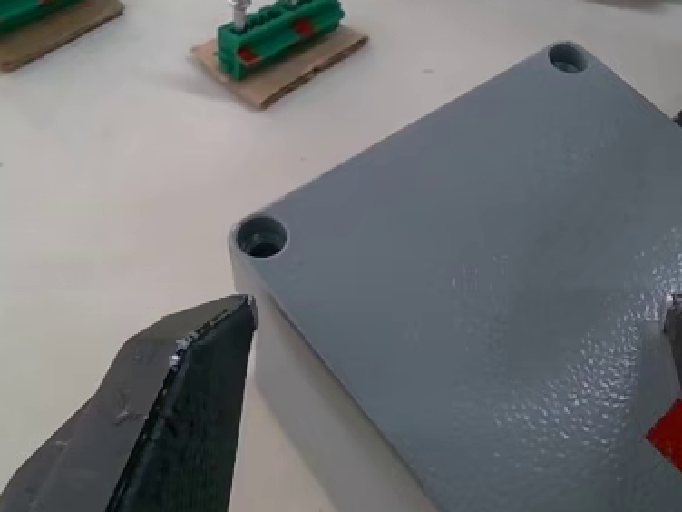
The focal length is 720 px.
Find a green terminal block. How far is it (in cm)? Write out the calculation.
Pixel: (272, 31)
Opposite edges: (271, 5), (293, 49)
Size in the image = √((293 − 271)² + (49 − 5)²) = 49 px
Real size ≈ 1.5 cm
Distance = focal length × real size ÷ size in the image = 720 × 1.5 ÷ 49 = 22.0 cm
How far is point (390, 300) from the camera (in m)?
0.106
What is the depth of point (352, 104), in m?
0.218
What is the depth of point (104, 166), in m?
0.186
